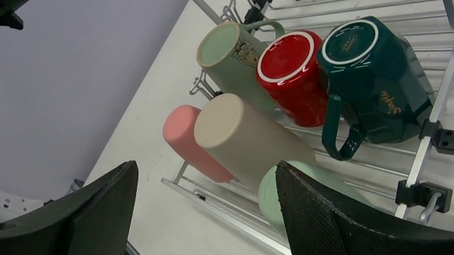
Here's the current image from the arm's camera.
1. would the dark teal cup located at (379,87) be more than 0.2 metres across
No
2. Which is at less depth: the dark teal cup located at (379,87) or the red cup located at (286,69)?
dark teal cup
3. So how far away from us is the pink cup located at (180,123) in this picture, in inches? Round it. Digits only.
15
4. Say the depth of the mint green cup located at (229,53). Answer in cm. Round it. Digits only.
38
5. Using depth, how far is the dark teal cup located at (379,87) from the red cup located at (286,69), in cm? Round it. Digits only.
10
